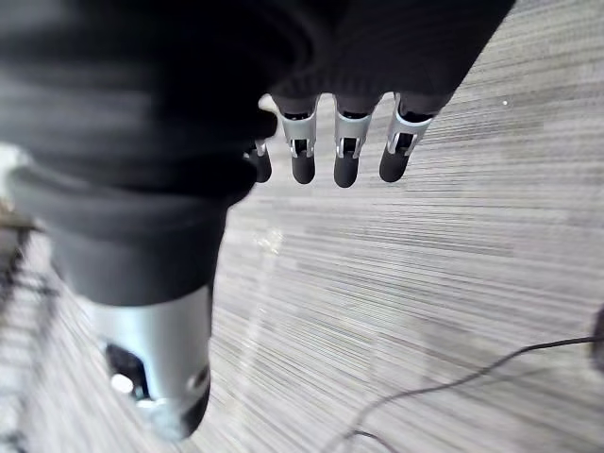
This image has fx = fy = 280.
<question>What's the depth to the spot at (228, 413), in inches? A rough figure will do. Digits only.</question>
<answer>32</answer>
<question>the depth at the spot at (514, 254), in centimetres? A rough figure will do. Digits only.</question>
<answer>51</answer>
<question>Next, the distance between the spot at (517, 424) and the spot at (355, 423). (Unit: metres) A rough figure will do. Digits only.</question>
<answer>0.28</answer>
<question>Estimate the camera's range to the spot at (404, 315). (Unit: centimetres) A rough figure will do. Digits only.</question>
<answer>59</answer>
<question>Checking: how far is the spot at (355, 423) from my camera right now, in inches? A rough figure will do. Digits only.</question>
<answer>23</answer>
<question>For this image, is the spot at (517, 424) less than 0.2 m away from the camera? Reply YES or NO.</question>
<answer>NO.</answer>
